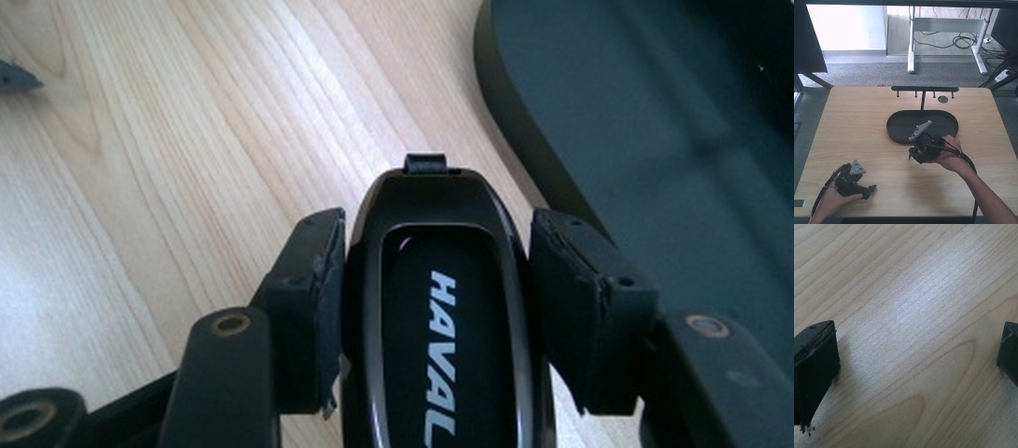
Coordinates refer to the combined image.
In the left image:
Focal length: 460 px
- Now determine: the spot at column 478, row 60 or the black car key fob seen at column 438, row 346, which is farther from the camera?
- The spot at column 478, row 60
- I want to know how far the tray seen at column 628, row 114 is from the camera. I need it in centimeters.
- 23.2 cm
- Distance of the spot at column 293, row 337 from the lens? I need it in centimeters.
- 7.2 cm
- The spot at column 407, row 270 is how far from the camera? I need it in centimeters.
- 9.1 cm
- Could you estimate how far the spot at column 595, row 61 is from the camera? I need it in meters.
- 0.234 m
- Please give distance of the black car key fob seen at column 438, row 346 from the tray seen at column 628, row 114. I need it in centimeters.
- 20.0 cm
